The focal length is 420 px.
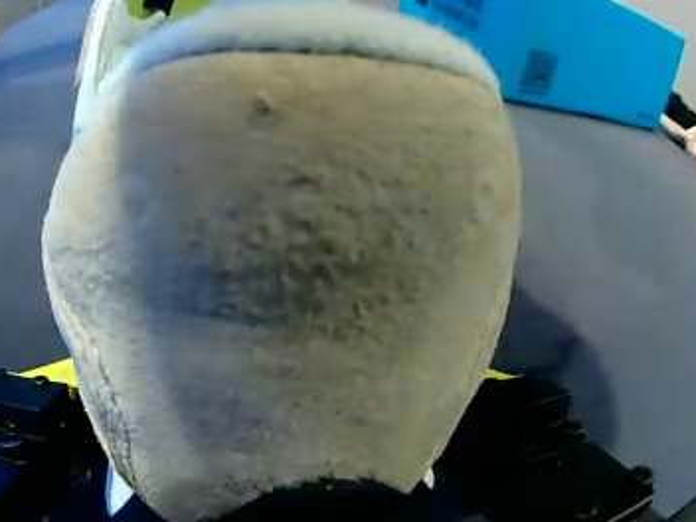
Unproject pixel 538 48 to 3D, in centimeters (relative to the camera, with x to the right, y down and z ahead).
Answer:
(20.0, -19.8, 34.5)

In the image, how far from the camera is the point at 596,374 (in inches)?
6.29

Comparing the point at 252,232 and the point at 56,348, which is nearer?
the point at 252,232

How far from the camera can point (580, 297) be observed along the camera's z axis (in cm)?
19.4

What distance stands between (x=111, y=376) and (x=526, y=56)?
1.394 feet

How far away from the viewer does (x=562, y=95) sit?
1.274 feet

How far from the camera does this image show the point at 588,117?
1.342 feet

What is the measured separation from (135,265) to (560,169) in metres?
0.325

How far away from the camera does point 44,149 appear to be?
20.4 cm

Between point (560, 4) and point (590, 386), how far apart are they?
1.149 feet

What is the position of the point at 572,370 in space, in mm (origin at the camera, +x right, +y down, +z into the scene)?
(100, 50, 160)

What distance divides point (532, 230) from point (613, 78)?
0.318 meters

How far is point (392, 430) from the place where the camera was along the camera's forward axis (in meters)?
0.057

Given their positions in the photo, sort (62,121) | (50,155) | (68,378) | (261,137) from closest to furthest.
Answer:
(261,137) → (68,378) → (50,155) → (62,121)

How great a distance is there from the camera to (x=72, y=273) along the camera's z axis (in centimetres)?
4.6

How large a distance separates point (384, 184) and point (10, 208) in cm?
21.3

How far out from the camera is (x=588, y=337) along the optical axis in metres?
0.175

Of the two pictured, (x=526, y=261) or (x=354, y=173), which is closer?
(x=354, y=173)

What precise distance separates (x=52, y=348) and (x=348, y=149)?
0.457 ft

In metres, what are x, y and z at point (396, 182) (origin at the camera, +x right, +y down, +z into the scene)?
(0.005, -0.008, 0.045)

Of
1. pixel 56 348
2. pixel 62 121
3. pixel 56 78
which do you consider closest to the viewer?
pixel 56 348

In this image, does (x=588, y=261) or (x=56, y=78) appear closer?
(x=588, y=261)

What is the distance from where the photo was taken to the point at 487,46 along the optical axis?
1.270ft
